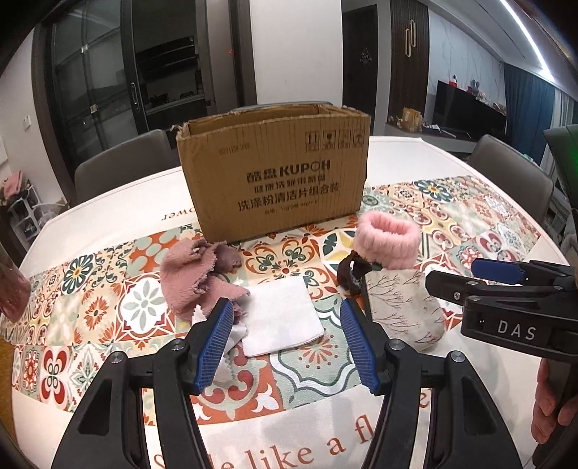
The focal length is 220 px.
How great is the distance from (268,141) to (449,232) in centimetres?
31.3

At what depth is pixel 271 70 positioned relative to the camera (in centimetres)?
102.4

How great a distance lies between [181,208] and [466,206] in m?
0.58

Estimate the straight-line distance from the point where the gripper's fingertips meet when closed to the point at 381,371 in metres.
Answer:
0.08

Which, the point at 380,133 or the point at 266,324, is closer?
the point at 266,324

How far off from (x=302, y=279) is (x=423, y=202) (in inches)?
11.46

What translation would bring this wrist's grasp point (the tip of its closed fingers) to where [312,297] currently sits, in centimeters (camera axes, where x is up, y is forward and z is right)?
(-2.1, 10.3, 2.8)

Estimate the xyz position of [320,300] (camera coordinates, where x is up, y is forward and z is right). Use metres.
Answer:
(-0.059, 0.229, 0.036)

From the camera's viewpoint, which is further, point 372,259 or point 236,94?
point 236,94

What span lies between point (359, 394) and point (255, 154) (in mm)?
255

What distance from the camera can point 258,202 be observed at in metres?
0.26

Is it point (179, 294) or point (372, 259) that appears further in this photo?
point (372, 259)

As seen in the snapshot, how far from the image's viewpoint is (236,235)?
0.929ft

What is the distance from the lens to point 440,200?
365 mm

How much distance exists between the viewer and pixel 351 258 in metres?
0.23

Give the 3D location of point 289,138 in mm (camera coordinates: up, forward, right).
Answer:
(115, 220, 4)

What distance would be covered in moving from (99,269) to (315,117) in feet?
1.28

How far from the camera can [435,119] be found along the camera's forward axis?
86.00 inches

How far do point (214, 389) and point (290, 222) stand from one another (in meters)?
0.22

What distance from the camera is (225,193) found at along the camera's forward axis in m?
0.24

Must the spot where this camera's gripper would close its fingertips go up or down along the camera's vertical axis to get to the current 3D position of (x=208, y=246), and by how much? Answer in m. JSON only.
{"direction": "up", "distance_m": 0.033}

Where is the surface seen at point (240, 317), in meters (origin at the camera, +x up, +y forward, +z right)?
(-0.073, 0.212, -0.046)

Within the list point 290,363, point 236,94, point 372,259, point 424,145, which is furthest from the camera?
point 236,94

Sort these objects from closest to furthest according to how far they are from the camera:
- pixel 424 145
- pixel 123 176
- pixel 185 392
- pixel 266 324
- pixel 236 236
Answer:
pixel 185 392, pixel 266 324, pixel 236 236, pixel 123 176, pixel 424 145

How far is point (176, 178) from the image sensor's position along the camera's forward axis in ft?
1.57

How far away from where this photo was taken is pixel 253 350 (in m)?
0.19

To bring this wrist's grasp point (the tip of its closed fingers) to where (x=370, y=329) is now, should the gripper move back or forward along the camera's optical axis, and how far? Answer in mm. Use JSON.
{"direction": "back", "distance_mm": 46}
